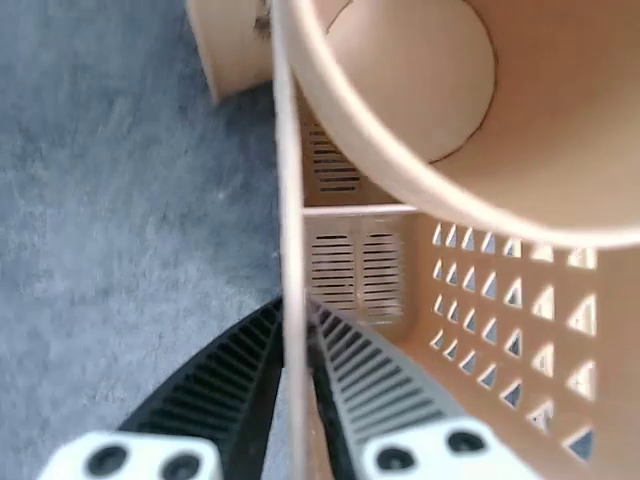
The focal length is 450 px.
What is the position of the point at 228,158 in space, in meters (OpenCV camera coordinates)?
(-0.048, -0.043, 0.245)

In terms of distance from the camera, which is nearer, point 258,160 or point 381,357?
point 381,357

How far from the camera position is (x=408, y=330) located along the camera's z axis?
237 millimetres

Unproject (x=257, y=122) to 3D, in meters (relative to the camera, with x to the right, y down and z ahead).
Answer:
(-0.032, -0.063, 0.246)

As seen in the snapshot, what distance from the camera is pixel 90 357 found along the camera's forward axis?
0.790 feet

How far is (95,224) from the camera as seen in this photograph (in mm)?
240

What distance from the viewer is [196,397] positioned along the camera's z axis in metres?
0.094

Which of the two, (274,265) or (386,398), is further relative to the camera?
(274,265)

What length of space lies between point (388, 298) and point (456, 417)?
15.4 centimetres

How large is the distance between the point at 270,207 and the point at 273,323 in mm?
127

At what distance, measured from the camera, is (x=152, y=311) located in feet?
0.798

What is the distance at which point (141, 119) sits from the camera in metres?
0.241

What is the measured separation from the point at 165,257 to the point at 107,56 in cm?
11.1

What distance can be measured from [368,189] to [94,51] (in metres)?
0.163

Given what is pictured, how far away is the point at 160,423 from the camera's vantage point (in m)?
0.085

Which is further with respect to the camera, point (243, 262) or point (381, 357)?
point (243, 262)

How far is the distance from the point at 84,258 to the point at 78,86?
91 mm

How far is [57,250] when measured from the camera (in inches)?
9.40

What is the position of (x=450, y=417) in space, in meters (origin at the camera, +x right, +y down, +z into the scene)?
(0.025, 0.033, 0.084)

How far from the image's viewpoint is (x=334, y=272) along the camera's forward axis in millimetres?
245

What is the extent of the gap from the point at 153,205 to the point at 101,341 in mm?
77
